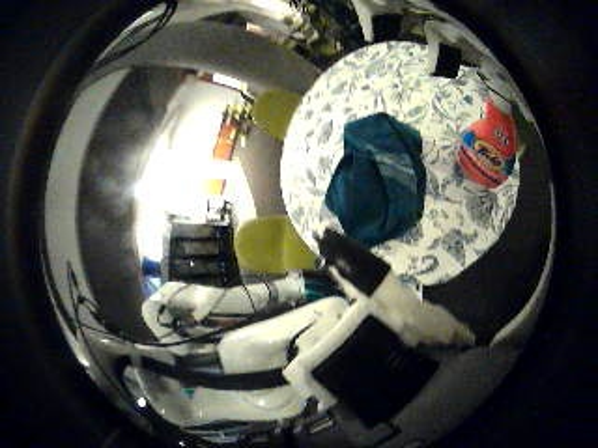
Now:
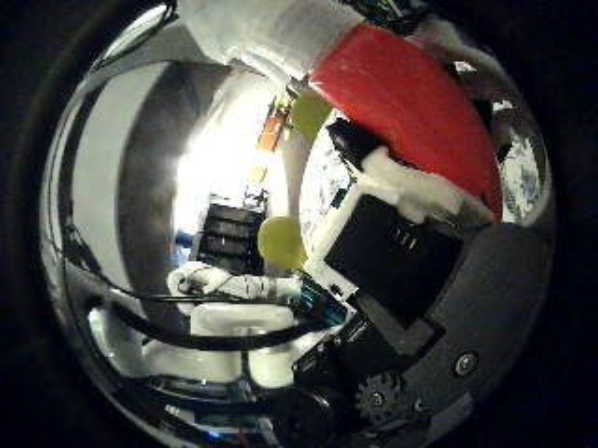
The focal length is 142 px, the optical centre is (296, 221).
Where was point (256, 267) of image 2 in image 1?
[235, 281]
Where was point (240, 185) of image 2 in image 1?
[197, 202]
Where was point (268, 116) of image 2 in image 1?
[222, 125]
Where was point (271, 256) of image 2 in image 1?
[252, 261]
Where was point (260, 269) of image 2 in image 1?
[238, 285]
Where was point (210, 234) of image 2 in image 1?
[177, 257]
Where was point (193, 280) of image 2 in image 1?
[174, 309]
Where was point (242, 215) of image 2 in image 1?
[207, 231]
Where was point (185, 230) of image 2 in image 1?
[151, 258]
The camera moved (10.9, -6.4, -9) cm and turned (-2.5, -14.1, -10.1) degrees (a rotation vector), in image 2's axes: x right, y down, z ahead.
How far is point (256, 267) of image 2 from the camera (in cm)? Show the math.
In image 1: (235, 281)
Lens distortion: too large to triangulate
Depth by eye ≈ 418.5 cm
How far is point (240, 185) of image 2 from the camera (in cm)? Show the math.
In image 1: (197, 202)
Lens distortion: too large to triangulate
Depth by eye ≈ 478.5 cm
